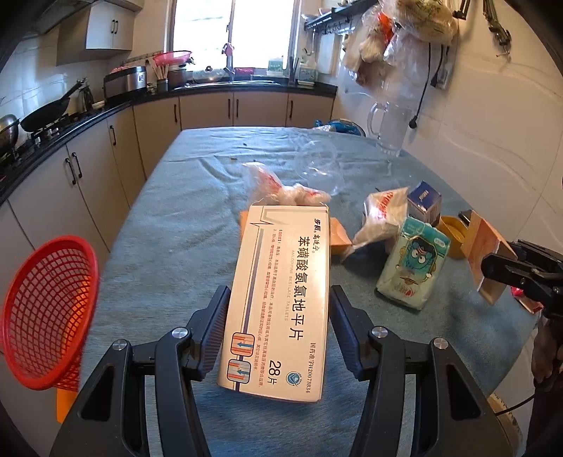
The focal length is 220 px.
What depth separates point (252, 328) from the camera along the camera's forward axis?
9.9 centimetres

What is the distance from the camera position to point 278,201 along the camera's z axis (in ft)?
0.775

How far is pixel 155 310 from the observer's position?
0.151 metres

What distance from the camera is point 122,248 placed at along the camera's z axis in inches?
7.55

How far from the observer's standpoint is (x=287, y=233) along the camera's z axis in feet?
0.411

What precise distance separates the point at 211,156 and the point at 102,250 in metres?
0.956

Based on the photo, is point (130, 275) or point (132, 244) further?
point (132, 244)

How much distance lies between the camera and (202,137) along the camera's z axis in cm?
46.4

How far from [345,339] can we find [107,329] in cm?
18.2

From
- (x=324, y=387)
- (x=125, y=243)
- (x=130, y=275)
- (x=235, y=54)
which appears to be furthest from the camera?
(x=235, y=54)

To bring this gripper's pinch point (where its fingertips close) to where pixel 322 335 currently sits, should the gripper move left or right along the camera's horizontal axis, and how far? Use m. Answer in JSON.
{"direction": "right", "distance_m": 0.020}

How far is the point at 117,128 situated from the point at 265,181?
4.269 feet

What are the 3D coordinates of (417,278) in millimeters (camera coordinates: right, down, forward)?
(130, 42, 172)

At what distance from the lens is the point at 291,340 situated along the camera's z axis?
0.094 metres

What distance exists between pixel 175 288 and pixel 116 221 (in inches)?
48.32

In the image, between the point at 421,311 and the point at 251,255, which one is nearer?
the point at 251,255

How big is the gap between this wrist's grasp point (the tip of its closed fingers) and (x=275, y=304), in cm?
2.7

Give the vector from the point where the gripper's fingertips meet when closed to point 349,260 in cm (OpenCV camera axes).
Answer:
(7.4, -0.7, 8.8)

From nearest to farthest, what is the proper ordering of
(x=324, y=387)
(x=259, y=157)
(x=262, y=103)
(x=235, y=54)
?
1. (x=324, y=387)
2. (x=259, y=157)
3. (x=262, y=103)
4. (x=235, y=54)

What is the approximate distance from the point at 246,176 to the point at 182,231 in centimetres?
9.6

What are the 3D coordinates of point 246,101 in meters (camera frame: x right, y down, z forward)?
(-0.225, -0.887, 1.231)

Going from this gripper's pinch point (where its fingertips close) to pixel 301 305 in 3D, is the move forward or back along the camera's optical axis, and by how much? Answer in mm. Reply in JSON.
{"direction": "back", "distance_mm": 28}

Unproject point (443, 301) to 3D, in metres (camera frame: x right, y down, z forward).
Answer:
(0.184, 0.076, 0.183)

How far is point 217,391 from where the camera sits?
0.114m

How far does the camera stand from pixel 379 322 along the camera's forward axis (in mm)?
166

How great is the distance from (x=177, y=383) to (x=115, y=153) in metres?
1.402

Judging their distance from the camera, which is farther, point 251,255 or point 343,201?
point 343,201
